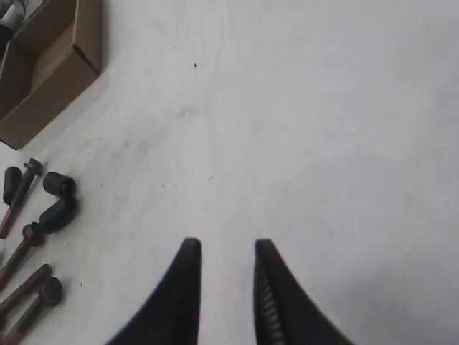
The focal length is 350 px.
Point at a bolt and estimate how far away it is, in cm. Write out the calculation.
Pixel: (34, 167)
Edges: (4, 238), (36, 160)
Size in pixels = √((36 − 4)² + (238 − 160)²) = 84 px
True size ≈ 8.2 cm
Depth = focal length × true size ÷ size in pixels = 350 × 8.2 ÷ 84 = 34.2 cm
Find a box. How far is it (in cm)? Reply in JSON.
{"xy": [53, 80], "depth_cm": 37.9}
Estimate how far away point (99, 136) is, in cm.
33.2
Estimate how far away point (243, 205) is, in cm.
20.7
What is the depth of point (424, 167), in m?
0.165
